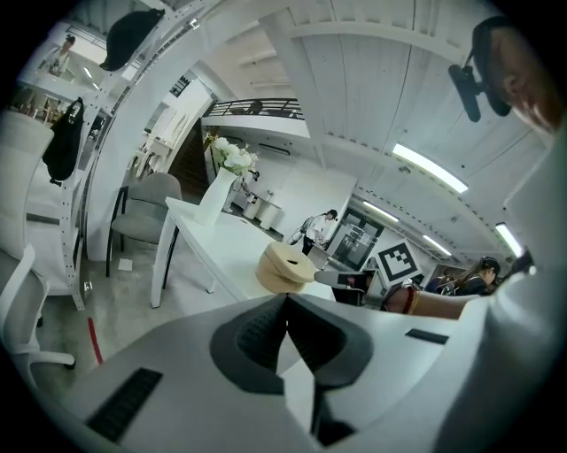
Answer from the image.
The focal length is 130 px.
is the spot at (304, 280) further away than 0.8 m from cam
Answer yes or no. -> No
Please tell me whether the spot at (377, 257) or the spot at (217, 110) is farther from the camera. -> The spot at (217, 110)
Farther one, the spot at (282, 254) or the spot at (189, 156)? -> The spot at (189, 156)
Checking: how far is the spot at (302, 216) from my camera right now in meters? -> Approximately 3.68 m
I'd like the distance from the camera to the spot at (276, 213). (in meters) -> Approximately 3.87 m
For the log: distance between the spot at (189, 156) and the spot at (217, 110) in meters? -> Approximately 3.19 m
